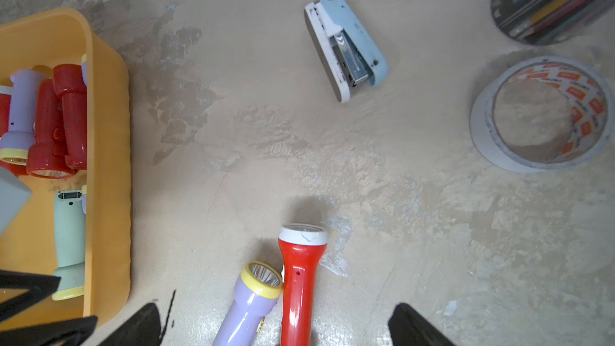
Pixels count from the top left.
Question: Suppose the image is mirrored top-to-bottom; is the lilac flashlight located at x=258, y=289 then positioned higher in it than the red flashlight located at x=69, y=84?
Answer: Yes

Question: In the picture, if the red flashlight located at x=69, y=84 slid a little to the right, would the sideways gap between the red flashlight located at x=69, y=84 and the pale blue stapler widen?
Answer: No

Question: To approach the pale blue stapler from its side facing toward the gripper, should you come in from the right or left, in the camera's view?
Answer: Left

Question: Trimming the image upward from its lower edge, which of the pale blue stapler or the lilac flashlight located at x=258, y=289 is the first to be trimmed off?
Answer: The lilac flashlight

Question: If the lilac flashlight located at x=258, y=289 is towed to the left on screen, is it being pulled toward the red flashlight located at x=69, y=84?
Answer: Yes

